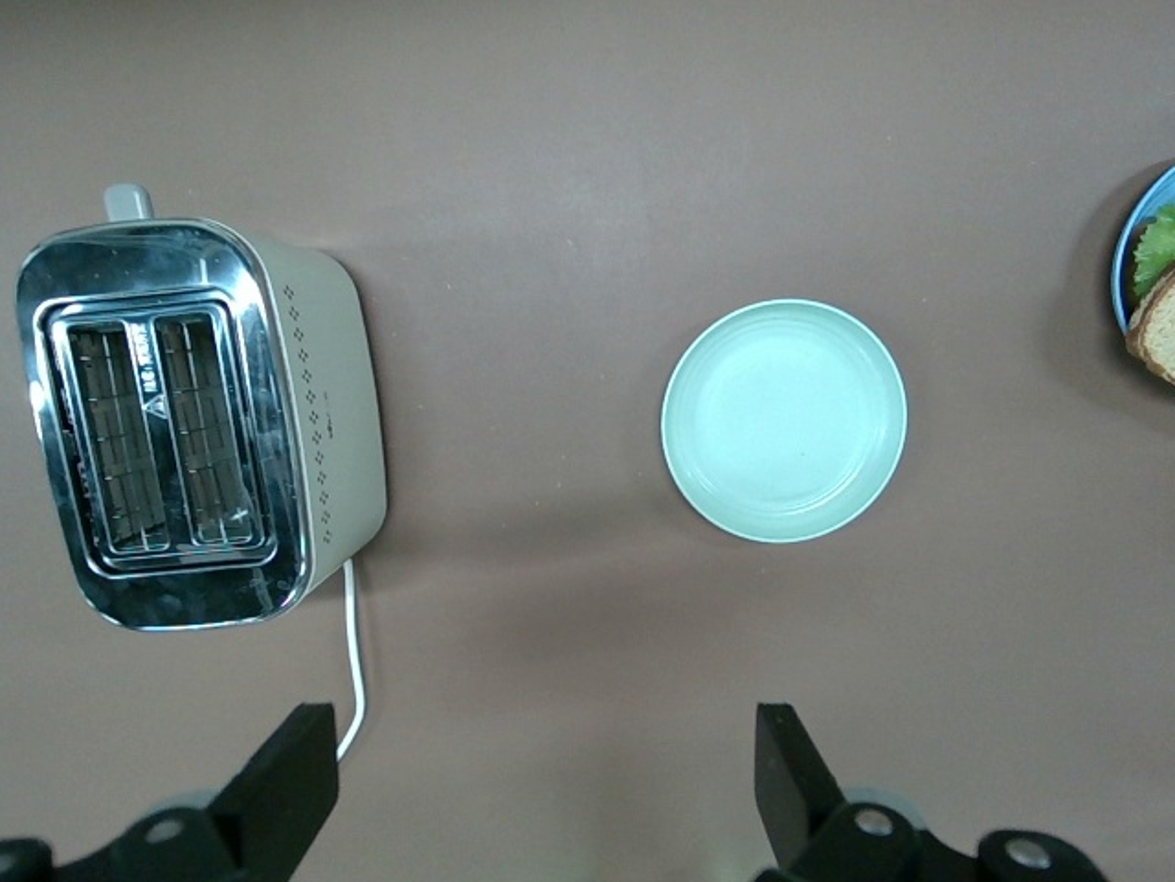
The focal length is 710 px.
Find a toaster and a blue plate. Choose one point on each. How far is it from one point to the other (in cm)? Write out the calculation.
Toaster: pixel (202, 384), depth ≈ 44.9 cm
Blue plate: pixel (784, 399), depth ≈ 59.2 cm
Gap in the image plane ≈ 40.7 cm
Depth gap = 59.2 - 44.9 = 14.3 cm
Straight-line distance = sqrt(gap in the image plane^2 + depth gap^2) = sqrt(40.7^2 + 14.3^2) = 43.1 cm
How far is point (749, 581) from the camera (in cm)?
62.3
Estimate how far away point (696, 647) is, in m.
0.633
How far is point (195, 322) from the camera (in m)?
0.442
